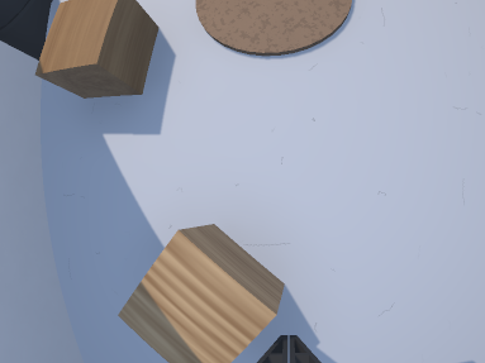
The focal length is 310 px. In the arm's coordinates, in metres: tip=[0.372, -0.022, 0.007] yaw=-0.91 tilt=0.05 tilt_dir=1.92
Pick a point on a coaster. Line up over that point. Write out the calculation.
Coaster: pixel (272, 12)
Spot straight below the gripper: (290, 333)
Gap right in the picture ≈ -0.007 m
Gap up in the picture ≈ 0.180 m
Picture right, in the arm's axes = (cos(yaw), sin(yaw)) = (cos(-0.91), sin(-0.91)) = (0.614, -0.790)
Picture up, in the arm's axes = (-sin(yaw), cos(yaw)) = (0.790, 0.614)
Move = gap right × picture right + gap up × picture up = -0.007 × (0.614, -0.790) + 0.180 × (0.790, 0.614) = (0.138, 0.116) m
Goal = tip + move = (0.372, -0.022) + (0.138, 0.116) = (0.510, 0.094) m
Length of the move = √(0.138² + 0.116²) = 0.180 m
Lined up before moving (within 0.02 m)? 0.180 ≥ 0.02, so no
